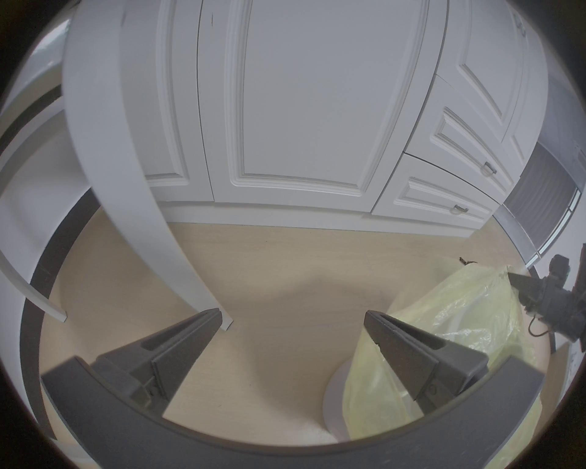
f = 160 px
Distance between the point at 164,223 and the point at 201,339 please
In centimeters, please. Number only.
7.0
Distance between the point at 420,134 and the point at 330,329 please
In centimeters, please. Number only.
44.1
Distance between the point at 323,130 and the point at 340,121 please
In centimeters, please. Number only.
3.5
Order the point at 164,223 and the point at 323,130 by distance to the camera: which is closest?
point at 164,223
